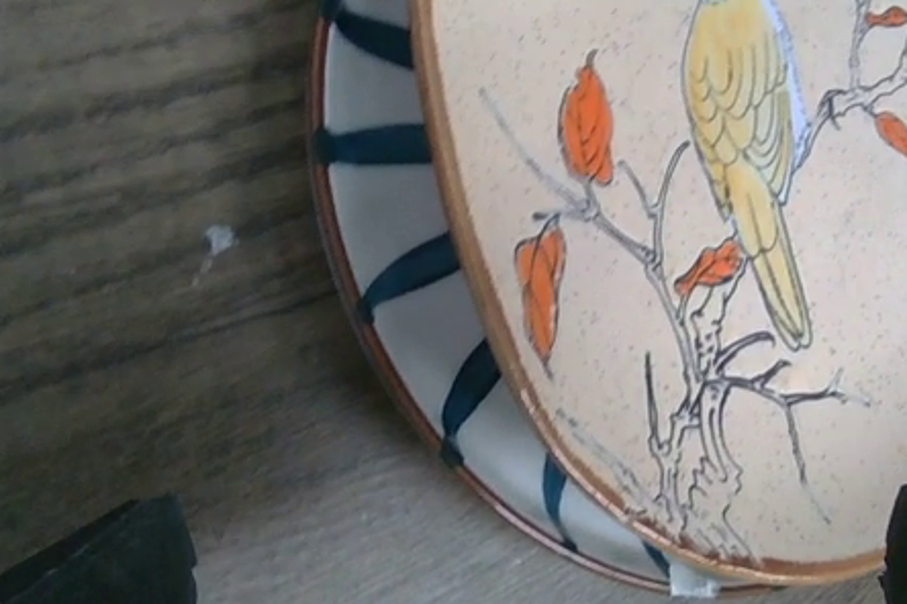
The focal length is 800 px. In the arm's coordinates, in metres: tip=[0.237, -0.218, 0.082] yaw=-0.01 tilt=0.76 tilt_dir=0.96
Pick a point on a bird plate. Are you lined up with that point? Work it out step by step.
Bird plate: at (744, 121)
Spot straight below the gripper: (363, 483)
Gap right in the image ≈ 0.084 m
Gap up in the image ≈ 0.082 m
Image right, in the arm's axes = (cos(yaw), sin(yaw)) = (cos(-0.01), sin(-0.01)) = (1.000, -0.010)
Image up, in the arm's axes = (-sin(yaw), cos(yaw)) = (0.010, 1.000)
Move = gap right × image right + gap up × image up = 0.084 × (1.000, -0.010) + 0.082 × (0.010, 1.000) = (0.085, 0.081) m
Goal = tip + move = (0.237, -0.218) + (0.085, 0.081) = (0.322, -0.137) m
Length of the move = √(0.085² + 0.081²) = 0.117 m
Lined up (within 0.02 m)? 0.117 ≥ 0.02, so no
